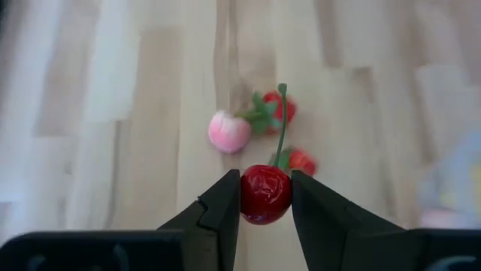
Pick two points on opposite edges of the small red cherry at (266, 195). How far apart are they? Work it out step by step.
Real span ≈ 2.4 cm
Endpoints: (266, 165), (266, 223)
Span in the image = 223 - 165 = 58 px
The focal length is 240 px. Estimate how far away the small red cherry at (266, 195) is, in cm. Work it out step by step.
Depth = focal length * real span / span in the image = 240 * 2.4 / 58 = 9.9 cm
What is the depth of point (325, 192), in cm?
8.1
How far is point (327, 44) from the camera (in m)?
0.23
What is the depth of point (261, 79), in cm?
22.4
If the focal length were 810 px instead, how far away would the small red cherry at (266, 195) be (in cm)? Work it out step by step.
Depth = focal length * real span / span in the image = 810 * 2.4 / 58 = 33.5 cm
